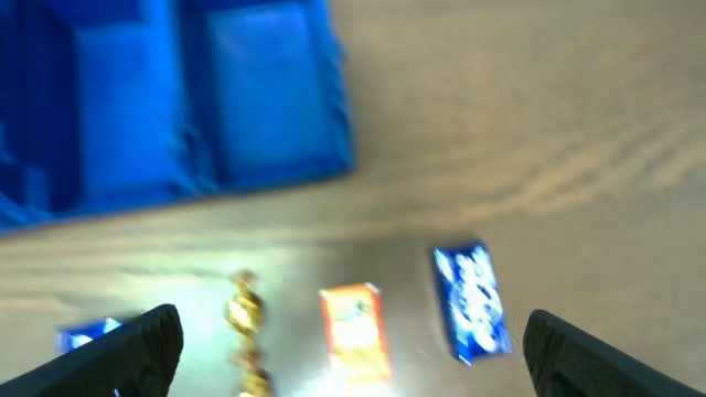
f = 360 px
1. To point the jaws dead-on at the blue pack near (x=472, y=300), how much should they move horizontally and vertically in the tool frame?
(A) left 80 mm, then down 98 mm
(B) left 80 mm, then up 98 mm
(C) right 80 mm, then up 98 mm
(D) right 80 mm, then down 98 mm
D
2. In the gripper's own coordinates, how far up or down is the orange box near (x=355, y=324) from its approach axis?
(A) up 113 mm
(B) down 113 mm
B
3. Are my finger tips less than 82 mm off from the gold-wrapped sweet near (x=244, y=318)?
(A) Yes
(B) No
B
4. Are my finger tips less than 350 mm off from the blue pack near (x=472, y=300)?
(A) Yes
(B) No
A
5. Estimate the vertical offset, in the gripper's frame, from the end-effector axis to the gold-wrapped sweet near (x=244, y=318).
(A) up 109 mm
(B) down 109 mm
B
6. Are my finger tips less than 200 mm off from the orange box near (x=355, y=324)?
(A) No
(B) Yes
B
